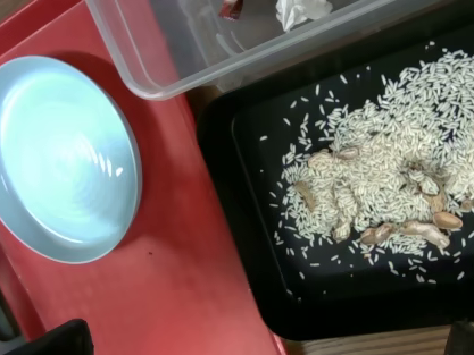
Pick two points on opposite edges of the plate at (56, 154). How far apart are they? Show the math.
Actual span: about 18.5 cm
Edge pixels: (0, 66), (111, 250)
Span in the image = sqrt((111 - 0)^2 + (250 - 66)^2) = 215 px
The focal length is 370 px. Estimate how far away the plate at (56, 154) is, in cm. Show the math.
Distance = focal length * actual span / span in the image = 370 * 18.5 / 215 = 31.8 cm
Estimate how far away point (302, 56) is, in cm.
24.6
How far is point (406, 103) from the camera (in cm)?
24.4
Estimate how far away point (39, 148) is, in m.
0.344
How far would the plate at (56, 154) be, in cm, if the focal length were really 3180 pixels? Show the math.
Distance = focal length * actual span / span in the image = 3180 * 18.5 / 215 = 273.6 cm
